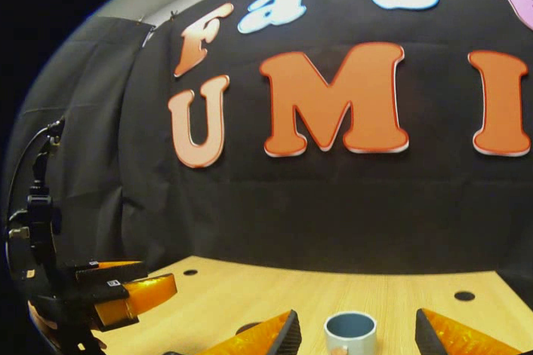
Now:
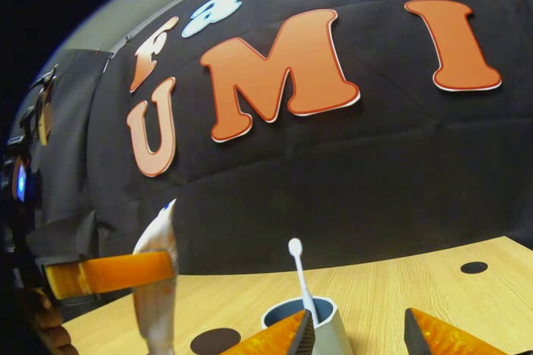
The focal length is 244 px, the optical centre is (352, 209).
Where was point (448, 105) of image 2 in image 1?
[479, 164]
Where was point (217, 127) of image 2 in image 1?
[270, 141]
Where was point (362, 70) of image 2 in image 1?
[414, 117]
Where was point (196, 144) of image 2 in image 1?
[244, 149]
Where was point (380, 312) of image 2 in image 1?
[390, 321]
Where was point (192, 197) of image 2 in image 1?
[232, 196]
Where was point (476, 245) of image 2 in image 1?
[471, 276]
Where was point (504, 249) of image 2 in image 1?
[491, 284]
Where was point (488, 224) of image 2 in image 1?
[484, 260]
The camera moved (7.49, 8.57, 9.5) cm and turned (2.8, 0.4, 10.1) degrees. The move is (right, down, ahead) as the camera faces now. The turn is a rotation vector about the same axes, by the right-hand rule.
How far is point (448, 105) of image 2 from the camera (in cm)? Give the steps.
Match in image 1: (479, 164)
Lens distortion: too large to triangulate
Estimated depth ~ 41.1 cm
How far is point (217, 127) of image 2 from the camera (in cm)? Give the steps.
Match in image 1: (270, 141)
Lens distortion: too large to triangulate
Estimated depth ~ 46.8 cm
